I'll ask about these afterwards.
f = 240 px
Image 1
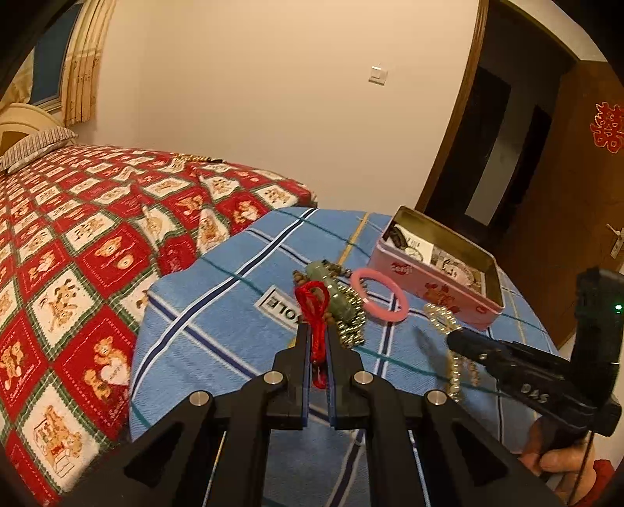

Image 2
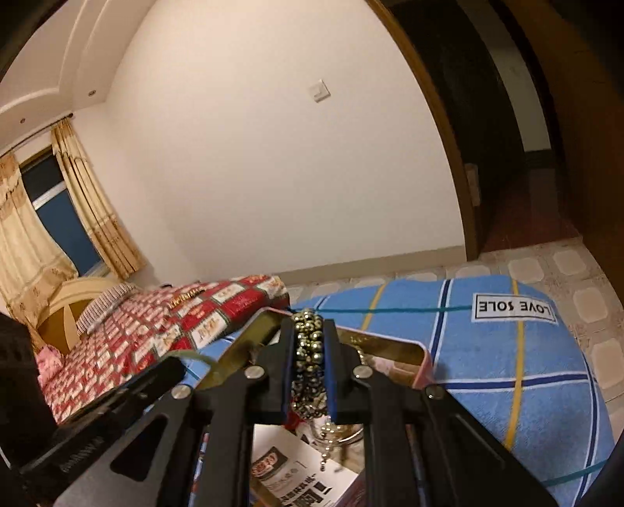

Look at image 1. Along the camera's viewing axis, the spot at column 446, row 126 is 3.3 ft out.
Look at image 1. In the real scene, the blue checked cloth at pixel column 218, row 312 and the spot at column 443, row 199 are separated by 10.3 ft, point to point.
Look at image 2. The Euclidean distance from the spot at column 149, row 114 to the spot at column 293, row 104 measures 4.3 ft.
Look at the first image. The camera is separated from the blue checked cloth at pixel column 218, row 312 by 0.6 ft.
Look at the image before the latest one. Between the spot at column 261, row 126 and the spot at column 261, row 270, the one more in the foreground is the spot at column 261, row 270.
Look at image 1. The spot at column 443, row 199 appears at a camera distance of 8.7 ft.
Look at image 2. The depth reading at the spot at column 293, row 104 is 3.3 ft.
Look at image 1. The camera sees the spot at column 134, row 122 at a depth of 4.4 ft.
